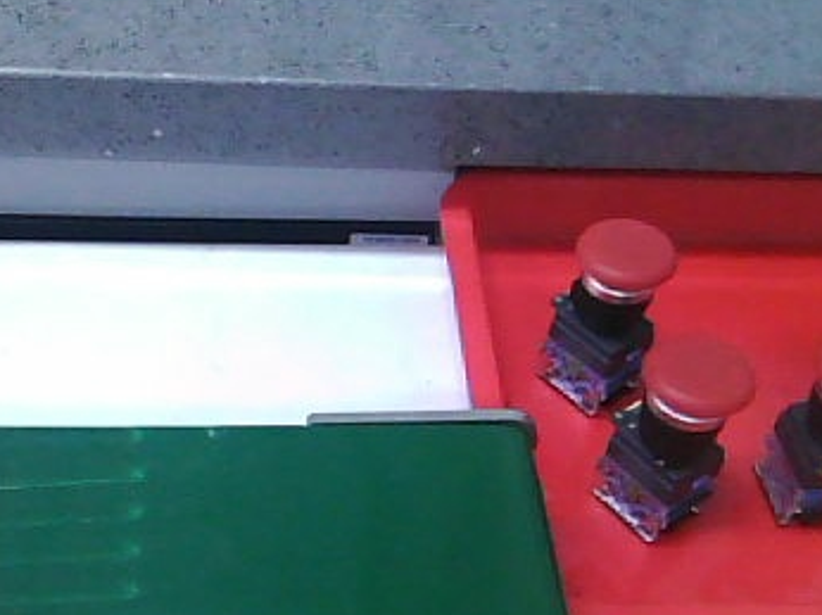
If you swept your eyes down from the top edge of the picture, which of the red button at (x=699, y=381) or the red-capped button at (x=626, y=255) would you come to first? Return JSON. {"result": "the red-capped button"}
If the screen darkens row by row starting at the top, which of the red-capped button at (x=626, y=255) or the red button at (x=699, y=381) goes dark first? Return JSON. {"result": "the red-capped button"}
